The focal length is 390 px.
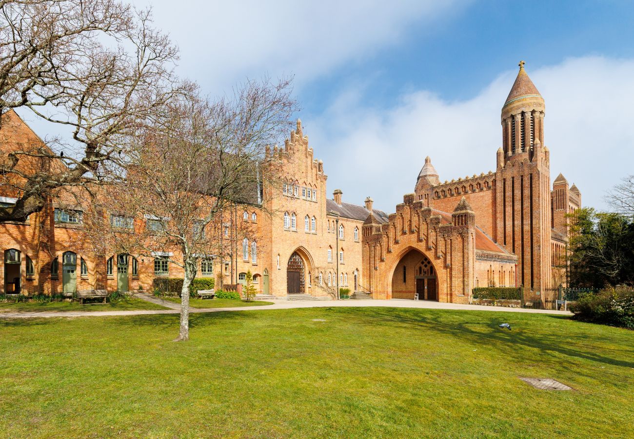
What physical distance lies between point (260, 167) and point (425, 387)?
9.42m

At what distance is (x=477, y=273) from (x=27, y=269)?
110 feet

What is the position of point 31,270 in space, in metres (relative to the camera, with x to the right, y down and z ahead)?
(-17.74, 3.20, 24.02)

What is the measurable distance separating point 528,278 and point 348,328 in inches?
1277

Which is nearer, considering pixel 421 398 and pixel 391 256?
pixel 421 398

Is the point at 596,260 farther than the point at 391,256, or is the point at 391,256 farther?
the point at 391,256

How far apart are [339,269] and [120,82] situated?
1208 inches

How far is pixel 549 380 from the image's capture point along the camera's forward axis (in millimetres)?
8086

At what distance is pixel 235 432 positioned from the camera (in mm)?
5266

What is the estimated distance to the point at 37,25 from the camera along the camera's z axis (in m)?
9.82

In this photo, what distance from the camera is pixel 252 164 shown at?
13.4m

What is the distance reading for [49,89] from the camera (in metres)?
11.5

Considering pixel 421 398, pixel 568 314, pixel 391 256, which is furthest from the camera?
pixel 391 256

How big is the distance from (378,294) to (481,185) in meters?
17.9

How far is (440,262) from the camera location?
34.4 m

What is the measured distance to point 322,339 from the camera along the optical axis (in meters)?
12.2

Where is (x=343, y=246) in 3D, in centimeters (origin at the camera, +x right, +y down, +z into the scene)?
(279, 279, 4066)

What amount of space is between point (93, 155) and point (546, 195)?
42.7m

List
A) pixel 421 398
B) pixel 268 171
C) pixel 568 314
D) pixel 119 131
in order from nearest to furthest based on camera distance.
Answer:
pixel 421 398 < pixel 119 131 < pixel 268 171 < pixel 568 314

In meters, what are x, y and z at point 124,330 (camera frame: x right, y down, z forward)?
(-6.58, 3.80, 13.19)

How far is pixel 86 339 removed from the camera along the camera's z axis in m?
11.6

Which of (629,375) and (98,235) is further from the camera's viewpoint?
(98,235)

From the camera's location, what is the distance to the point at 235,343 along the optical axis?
11.3m
